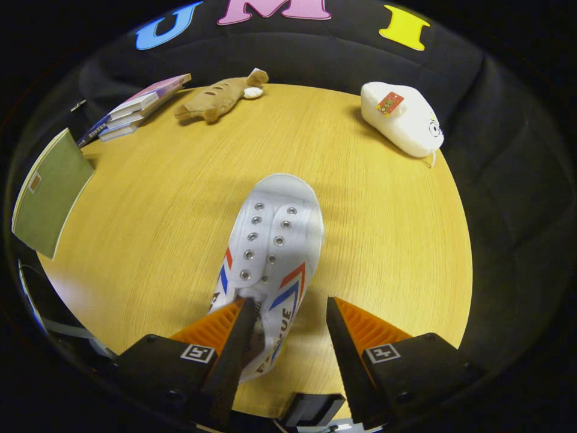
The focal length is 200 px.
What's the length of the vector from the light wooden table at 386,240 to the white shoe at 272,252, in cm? Best guess: 14.8 cm.
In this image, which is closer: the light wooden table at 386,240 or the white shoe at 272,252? The white shoe is closer.
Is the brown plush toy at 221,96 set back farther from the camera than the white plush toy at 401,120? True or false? True.
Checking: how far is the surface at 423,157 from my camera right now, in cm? Estimated at 30.7 cm.
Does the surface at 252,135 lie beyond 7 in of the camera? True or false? True.
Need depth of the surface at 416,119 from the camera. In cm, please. The surface at 416,119 sits about 23.7 cm away.
